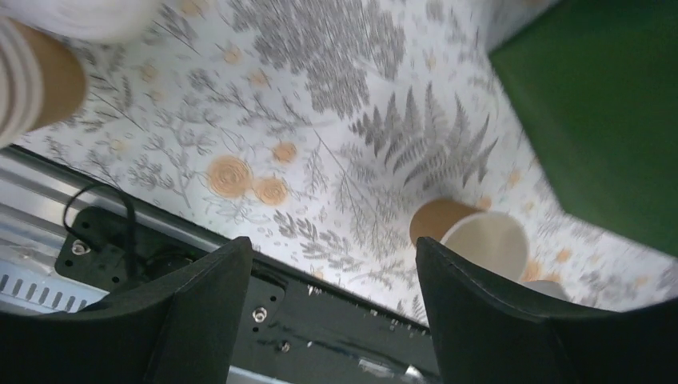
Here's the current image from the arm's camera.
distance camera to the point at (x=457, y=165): 14 inches
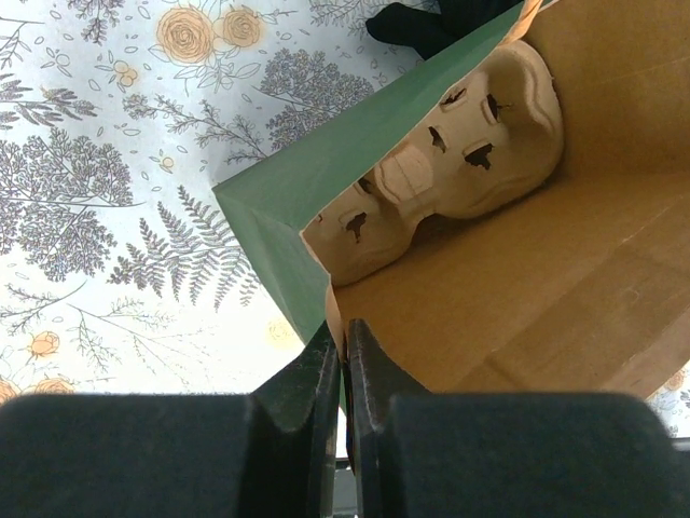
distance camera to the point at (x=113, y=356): 14 inches
